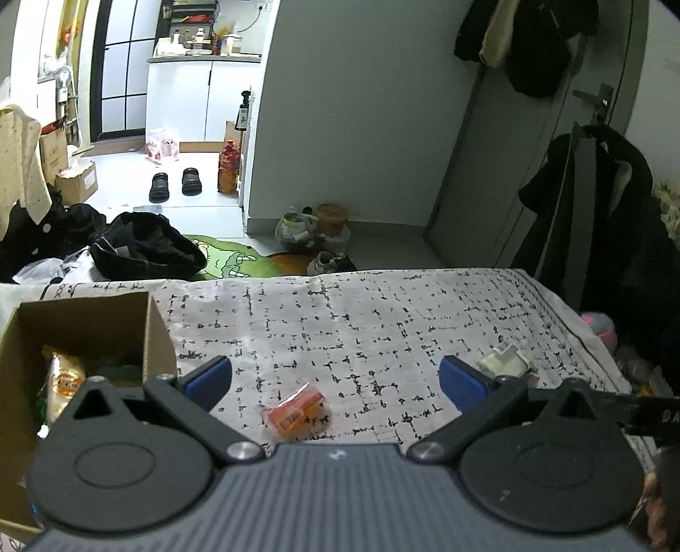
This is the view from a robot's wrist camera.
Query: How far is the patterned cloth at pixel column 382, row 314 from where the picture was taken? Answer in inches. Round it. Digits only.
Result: 16
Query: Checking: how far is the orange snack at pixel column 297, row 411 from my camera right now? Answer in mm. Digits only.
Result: 265
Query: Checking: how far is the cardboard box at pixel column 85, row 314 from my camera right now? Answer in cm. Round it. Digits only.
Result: 21
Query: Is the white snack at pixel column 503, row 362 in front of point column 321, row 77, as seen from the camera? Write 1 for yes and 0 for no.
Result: 1
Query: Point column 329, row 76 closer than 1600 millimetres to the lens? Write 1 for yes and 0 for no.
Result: 1
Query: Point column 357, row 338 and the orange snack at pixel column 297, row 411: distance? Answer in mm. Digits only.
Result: 132
